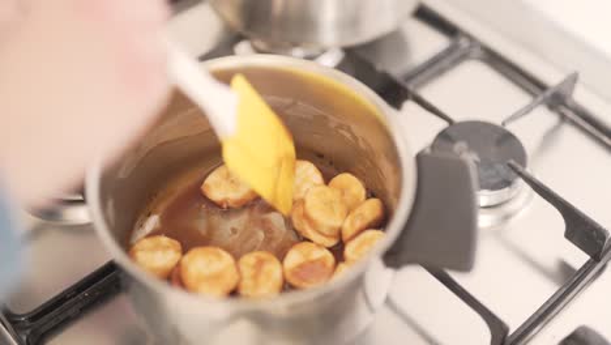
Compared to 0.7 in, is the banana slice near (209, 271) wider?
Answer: yes
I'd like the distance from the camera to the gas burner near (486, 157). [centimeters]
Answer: 78.4 cm, roughly.
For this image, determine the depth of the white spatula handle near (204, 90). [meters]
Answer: Maybe 0.669 m.
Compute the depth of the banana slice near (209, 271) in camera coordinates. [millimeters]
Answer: It's roughly 697 mm from the lens.
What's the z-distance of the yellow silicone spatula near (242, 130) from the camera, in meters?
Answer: It's about 0.694 m away.
